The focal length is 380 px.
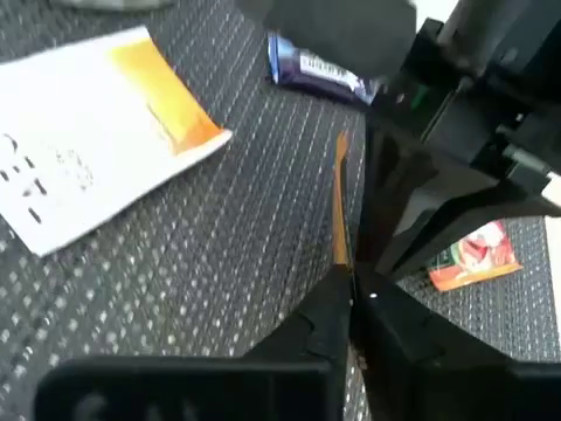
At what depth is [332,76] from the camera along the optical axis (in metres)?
0.218

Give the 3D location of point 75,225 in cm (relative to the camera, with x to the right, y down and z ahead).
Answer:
(-7.1, 0.5, 13.5)

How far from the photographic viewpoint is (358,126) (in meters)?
0.219

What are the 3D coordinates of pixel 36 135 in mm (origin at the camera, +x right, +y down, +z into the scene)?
(-88, -27, 141)

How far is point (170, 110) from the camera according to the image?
6.44 inches

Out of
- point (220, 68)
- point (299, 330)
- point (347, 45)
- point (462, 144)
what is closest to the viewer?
point (299, 330)

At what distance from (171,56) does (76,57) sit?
0.042 m

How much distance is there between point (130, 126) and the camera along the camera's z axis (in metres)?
0.154

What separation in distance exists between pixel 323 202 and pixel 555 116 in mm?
102

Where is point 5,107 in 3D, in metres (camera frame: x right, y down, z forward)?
(-0.098, -0.037, 0.141)

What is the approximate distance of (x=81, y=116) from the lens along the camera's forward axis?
0.149 m

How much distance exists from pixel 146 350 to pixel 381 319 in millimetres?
93

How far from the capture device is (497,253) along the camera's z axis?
218mm

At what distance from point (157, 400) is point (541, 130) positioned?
5.15 inches

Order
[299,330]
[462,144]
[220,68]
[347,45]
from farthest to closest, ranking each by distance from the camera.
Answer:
[220,68]
[462,144]
[347,45]
[299,330]

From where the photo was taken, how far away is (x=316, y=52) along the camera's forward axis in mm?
90

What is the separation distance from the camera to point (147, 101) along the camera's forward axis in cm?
16.1

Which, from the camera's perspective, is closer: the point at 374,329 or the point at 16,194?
the point at 374,329

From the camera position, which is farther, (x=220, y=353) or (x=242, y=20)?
(x=242, y=20)

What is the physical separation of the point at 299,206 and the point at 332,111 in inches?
2.68

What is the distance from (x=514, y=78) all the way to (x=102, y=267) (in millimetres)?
147

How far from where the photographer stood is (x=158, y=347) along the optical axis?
0.438 feet

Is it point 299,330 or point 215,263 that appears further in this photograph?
point 215,263
